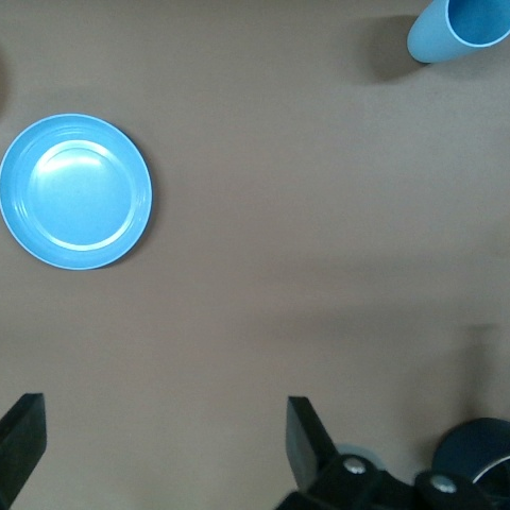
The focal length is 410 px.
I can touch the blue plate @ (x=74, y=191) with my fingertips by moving 14.7 centimetres left, 10.1 centimetres up and 39.5 centimetres forward.
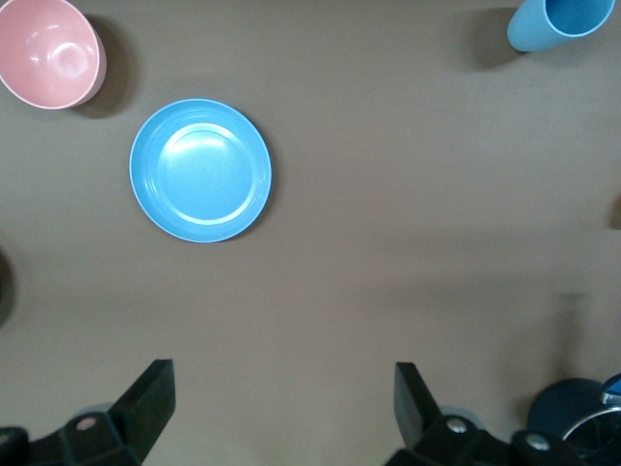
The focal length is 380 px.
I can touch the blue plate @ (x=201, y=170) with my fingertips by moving 14.6 centimetres left, 10.7 centimetres up and 39.2 centimetres forward.
